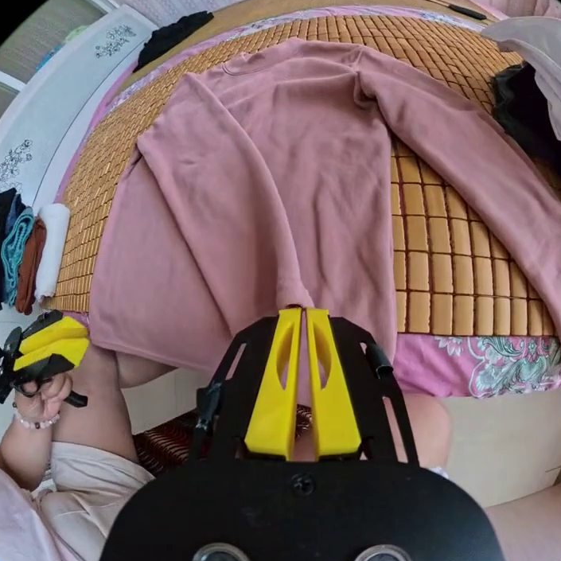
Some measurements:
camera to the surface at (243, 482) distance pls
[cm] 3.9 cm.
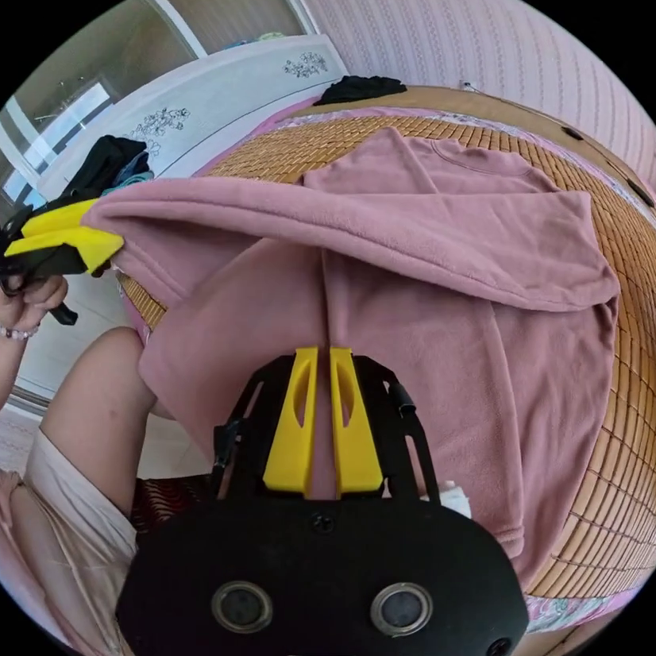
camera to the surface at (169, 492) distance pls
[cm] 29.1 cm.
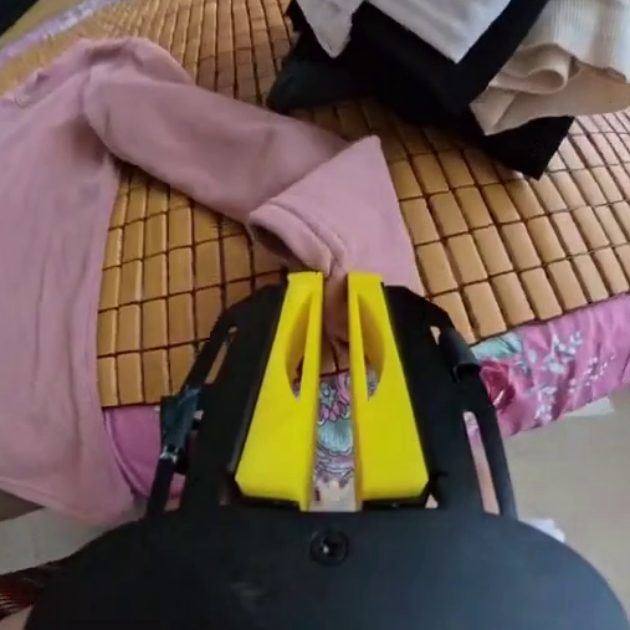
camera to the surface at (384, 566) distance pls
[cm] 4.5 cm.
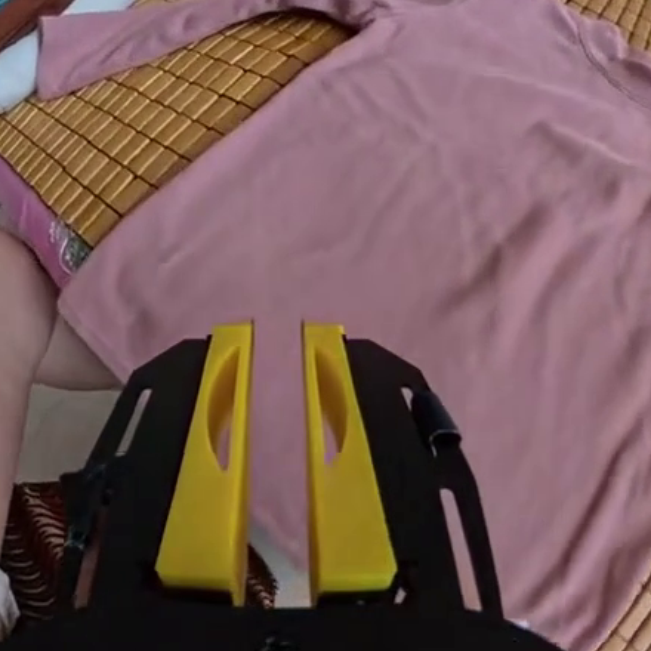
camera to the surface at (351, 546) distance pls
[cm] 6.3 cm.
